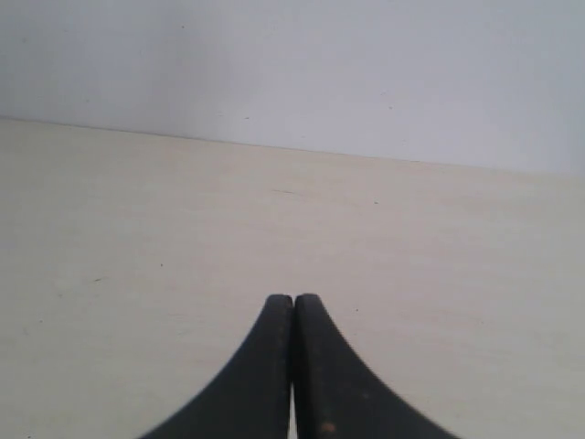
How far is the surface at (182, 265) from where the picture was taken?
Options: 288 millimetres | 121 millimetres | 186 millimetres | 444 millimetres
444 millimetres
Camera distance of the surface at (182, 358)?
Options: 853 millimetres | 350 millimetres | 546 millimetres
350 millimetres
Which one is closer up, the surface at (568, 119) or the surface at (327, 293)?
Options: the surface at (568, 119) | the surface at (327, 293)
the surface at (327, 293)
Give me the depth of the surface at (170, 239).
Options: 220 millimetres | 1052 millimetres | 481 millimetres | 101 millimetres
481 millimetres
Compare the surface at (424, 326) with the surface at (22, 14): which one is closer to the camera?
Options: the surface at (424, 326) | the surface at (22, 14)
the surface at (424, 326)
Please compute the straight-line distance between the surface at (182, 358) and the surface at (327, 293).
Options: 144 millimetres | 97 millimetres
144 millimetres
